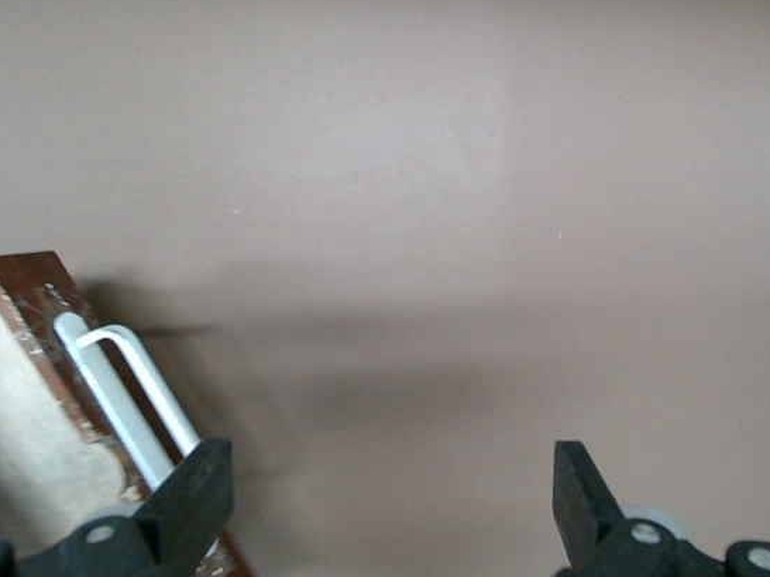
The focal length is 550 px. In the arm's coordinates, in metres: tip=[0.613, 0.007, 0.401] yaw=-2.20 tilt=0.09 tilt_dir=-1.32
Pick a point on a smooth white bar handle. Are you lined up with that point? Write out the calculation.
Smooth white bar handle: pixel (117, 394)
Spot straight below the gripper: (392, 259)
Error right in the image ≈ -0.192 m
Error up in the image ≈ -0.068 m
Image right, in the arm's axes = (cos(yaw), sin(yaw)) = (cos(-2.20), sin(-2.20)) = (-0.589, -0.808)
Image up, in the arm's axes = (-sin(yaw), cos(yaw)) = (0.808, -0.589)
Move = error right · image right + error up · image up = -0.192 · (-0.589, -0.808) + (-0.068) · (0.808, -0.589) = (0.058, 0.195) m
New position = tip + move = (0.613, 0.007) + (0.058, 0.195) = (0.671, 0.202) m
Length of the move = √(0.058² + 0.195²) = 0.203 m
Lined up (within 0.02 m)? 0.203 ≥ 0.02, so no
